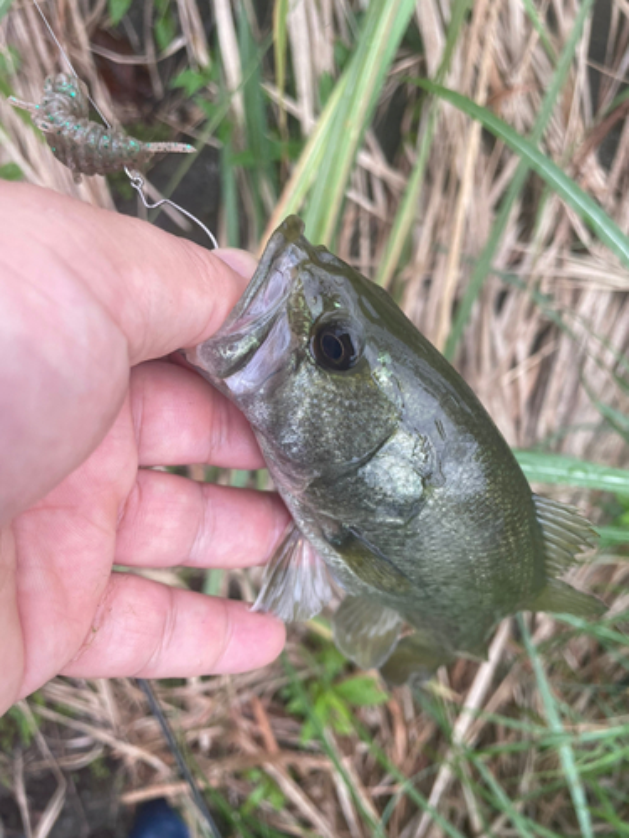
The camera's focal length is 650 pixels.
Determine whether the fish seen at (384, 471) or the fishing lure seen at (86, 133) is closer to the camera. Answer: The fishing lure.
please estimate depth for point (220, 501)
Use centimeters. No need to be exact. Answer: 20 cm.
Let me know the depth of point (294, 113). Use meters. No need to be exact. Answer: 0.22 m.
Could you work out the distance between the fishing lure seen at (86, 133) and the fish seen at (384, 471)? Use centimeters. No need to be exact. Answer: 10 cm.
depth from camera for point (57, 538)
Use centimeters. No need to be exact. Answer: 16 cm.
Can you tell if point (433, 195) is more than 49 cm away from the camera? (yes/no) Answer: No.
